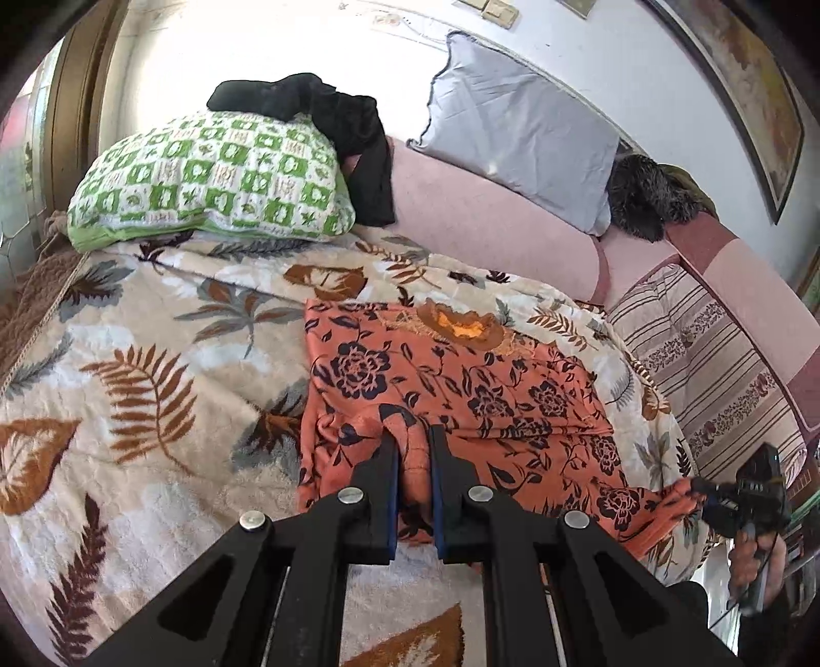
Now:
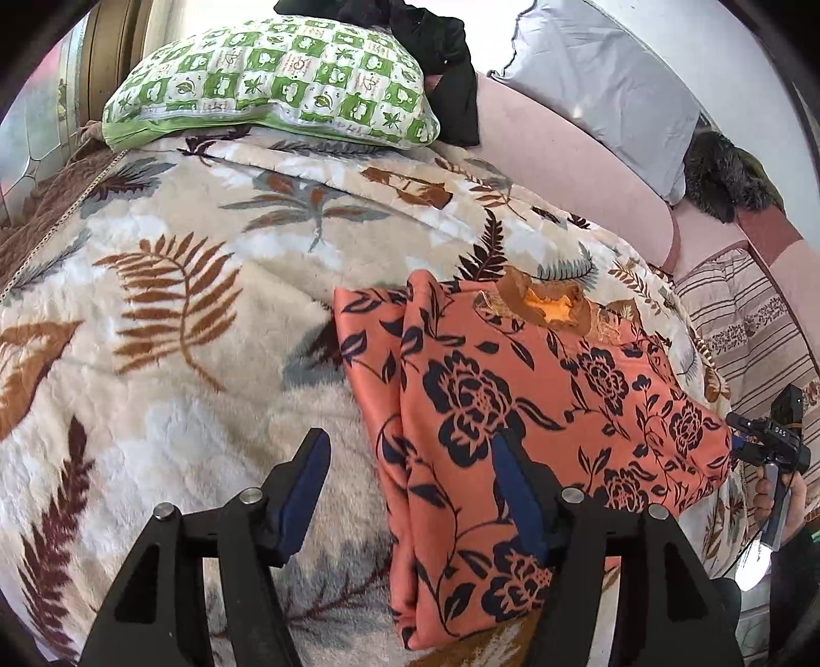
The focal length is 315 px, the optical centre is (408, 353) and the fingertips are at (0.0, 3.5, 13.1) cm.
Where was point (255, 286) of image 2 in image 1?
[205, 393]
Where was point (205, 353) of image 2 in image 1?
[177, 447]
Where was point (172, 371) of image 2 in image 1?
[156, 461]
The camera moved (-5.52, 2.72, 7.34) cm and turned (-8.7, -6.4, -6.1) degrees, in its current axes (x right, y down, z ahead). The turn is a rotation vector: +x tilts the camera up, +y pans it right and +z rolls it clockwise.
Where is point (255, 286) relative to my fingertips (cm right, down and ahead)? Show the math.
Same point in image 1: (205, 393)
Lens distortion: too large to triangulate
Depth ≈ 20.7 cm
Right of the camera ≈ -11.2 cm
Down from the camera ≈ -4.9 cm
From the fingertips = (right, down, depth) − fingertips = (-11.2, -4.9, 20.7) − (0.0, 3.5, 13.1) = (-11.2, -8.4, 7.6) cm
Between the fingers? no
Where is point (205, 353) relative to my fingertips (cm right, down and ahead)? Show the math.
Same point in image 1: (177, 447)
Lens distortion: too large to triangulate
Depth ≈ 16.5 cm
Right of the camera ≈ -12.5 cm
Down from the camera ≈ 0.0 cm
From the fingertips = (right, down, depth) − fingertips = (-12.5, 0.0, 16.5) − (0.0, 3.5, 13.1) = (-12.5, -3.5, 3.4) cm
Between the fingers? no
